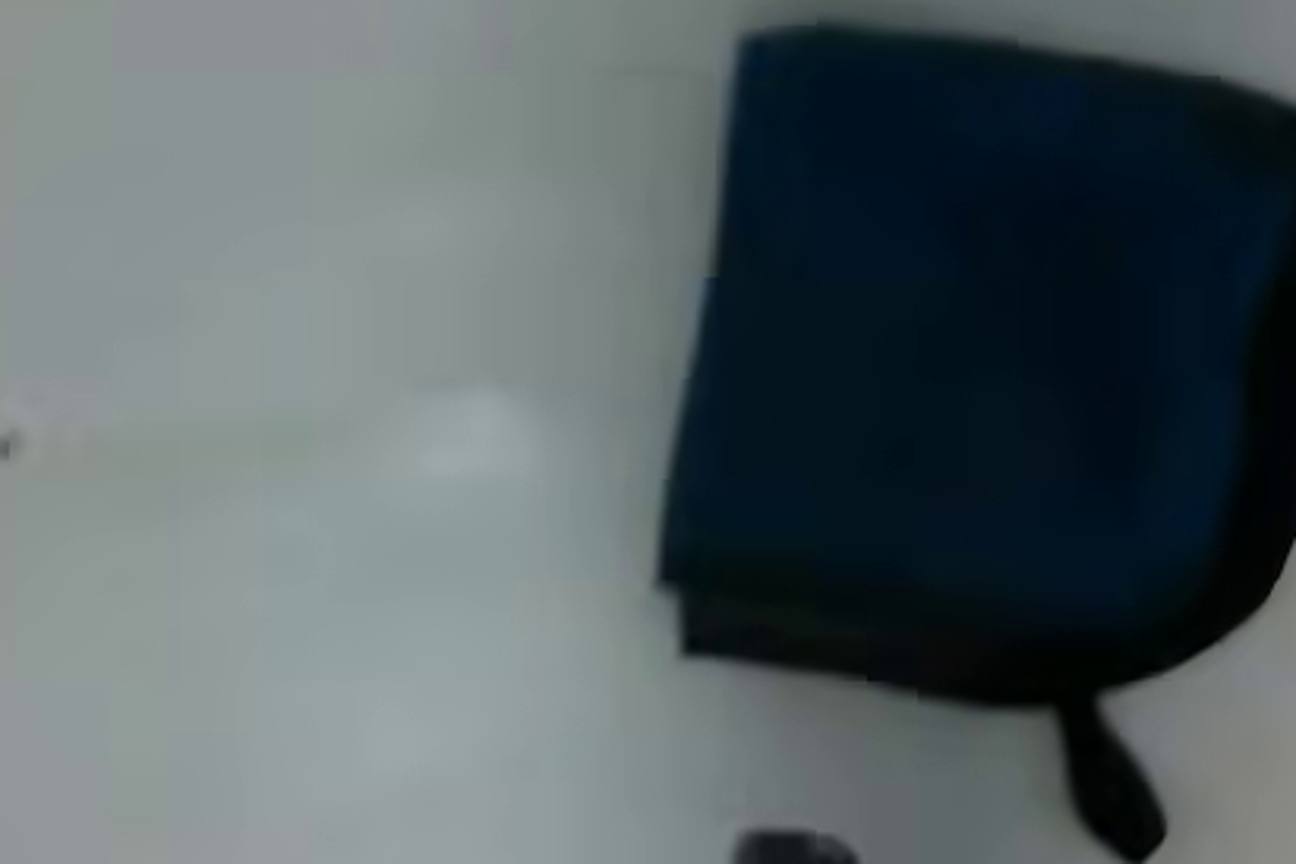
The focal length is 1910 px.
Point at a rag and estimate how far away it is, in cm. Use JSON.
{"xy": [988, 348], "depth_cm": 35.3}
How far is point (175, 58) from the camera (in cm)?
34.5
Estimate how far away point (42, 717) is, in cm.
37.1
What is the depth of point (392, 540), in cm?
36.5
